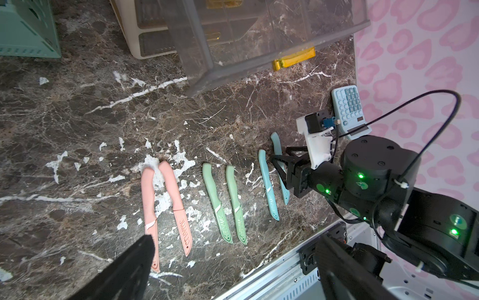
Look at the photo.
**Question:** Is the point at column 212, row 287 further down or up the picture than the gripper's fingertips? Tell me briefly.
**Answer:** The point at column 212, row 287 is further down in the picture.

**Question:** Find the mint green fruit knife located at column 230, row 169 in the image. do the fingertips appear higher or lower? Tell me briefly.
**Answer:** The fingertips are lower in the image.

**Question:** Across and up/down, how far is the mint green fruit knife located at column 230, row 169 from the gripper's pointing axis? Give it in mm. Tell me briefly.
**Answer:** You'd move 7 millimeters left and 98 millimeters down.

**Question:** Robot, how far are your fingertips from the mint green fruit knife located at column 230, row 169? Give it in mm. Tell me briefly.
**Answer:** It measures 244 millimeters.

